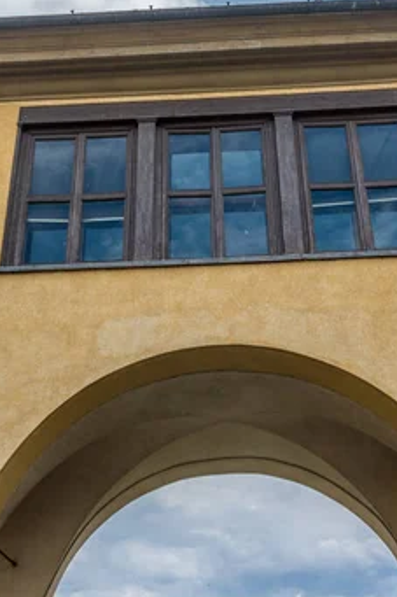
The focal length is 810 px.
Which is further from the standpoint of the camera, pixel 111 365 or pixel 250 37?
pixel 250 37

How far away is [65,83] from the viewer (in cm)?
930

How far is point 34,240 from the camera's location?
859cm

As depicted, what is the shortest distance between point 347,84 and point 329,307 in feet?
9.48

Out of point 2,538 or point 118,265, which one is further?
point 2,538

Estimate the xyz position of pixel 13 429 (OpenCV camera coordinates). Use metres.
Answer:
(-1.68, 1.18, 7.41)

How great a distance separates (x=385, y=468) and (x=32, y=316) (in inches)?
192

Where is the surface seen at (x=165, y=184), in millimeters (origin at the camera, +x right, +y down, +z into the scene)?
(-365, -1250, 8834)

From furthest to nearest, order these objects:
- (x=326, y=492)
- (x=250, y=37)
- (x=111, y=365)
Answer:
(x=326, y=492) → (x=250, y=37) → (x=111, y=365)

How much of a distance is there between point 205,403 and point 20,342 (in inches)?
105

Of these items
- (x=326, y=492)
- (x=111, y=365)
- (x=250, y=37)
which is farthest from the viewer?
(x=326, y=492)

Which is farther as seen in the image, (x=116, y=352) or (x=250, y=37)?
(x=250, y=37)

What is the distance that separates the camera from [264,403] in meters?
9.58

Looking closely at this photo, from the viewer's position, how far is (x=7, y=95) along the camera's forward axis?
9.29 m

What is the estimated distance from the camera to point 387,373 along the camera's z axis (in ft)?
24.7

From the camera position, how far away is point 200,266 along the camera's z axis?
26.7ft

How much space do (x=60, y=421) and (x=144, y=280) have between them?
1.57 metres

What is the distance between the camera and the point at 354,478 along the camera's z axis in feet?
33.3

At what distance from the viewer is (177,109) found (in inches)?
358

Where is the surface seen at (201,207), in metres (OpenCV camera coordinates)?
(0.04, -0.99, 8.74)

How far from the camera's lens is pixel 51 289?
810cm

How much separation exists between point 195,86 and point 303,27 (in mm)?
1428

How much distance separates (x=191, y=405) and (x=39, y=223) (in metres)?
2.79
